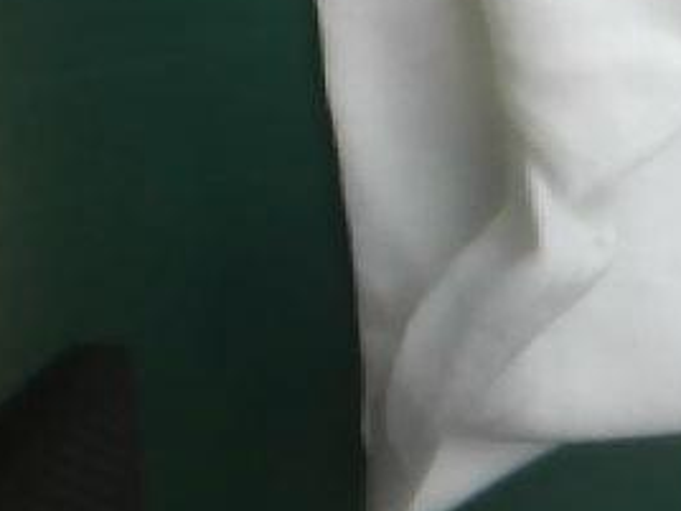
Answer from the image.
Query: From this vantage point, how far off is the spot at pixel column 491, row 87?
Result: 0.172 m
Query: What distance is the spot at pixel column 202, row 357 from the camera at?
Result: 0.182 m
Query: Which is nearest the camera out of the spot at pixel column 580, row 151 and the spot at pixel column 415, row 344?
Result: the spot at pixel column 580, row 151
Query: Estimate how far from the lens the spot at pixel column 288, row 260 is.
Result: 0.180 m
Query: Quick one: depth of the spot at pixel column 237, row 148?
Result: 0.177 m
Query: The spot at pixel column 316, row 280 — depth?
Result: 0.180 m
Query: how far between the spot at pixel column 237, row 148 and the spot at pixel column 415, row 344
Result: 0.037 m
